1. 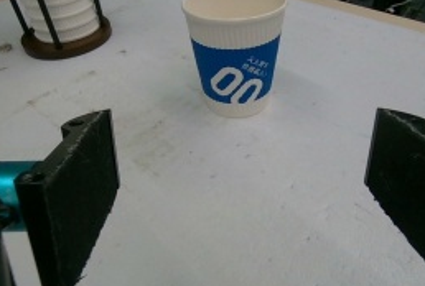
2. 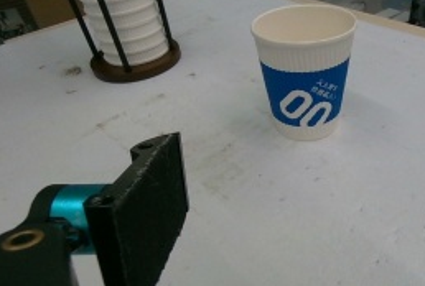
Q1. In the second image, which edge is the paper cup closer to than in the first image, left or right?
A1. right

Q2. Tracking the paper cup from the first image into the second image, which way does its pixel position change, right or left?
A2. right

